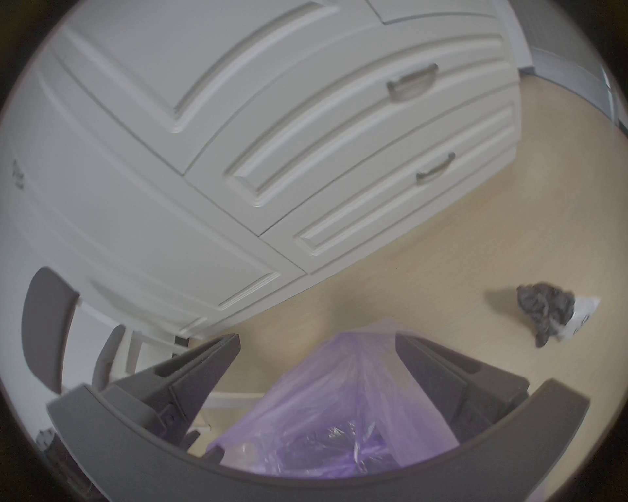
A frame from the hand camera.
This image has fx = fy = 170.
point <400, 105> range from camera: 203 millimetres.
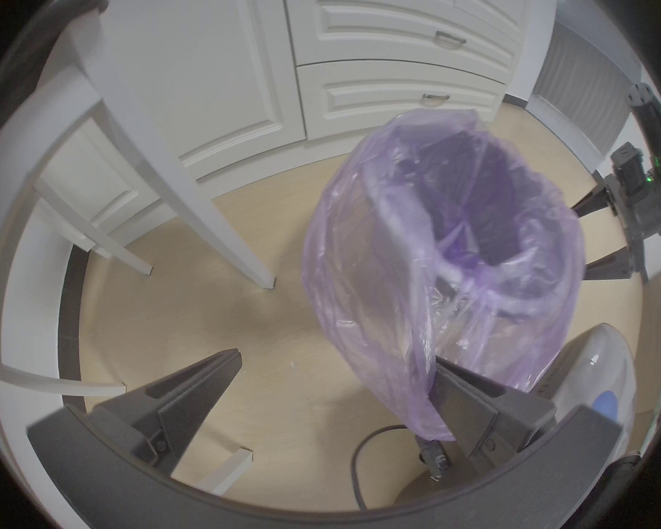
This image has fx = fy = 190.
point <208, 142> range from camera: 318 millimetres.
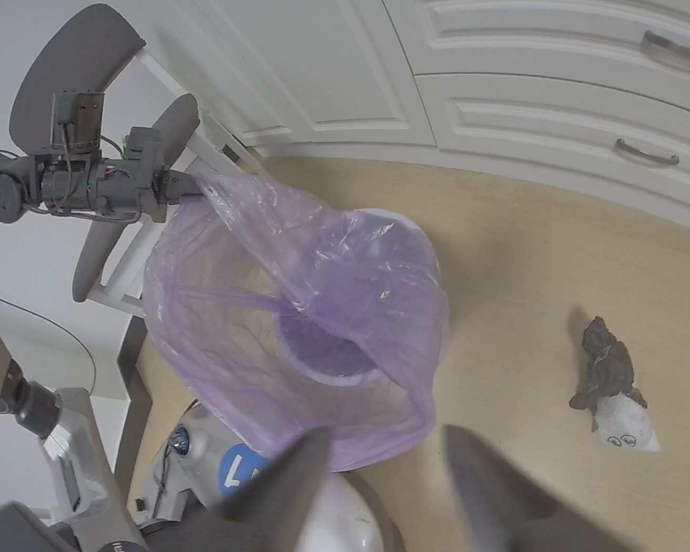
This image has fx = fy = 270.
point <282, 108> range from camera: 686 millimetres.
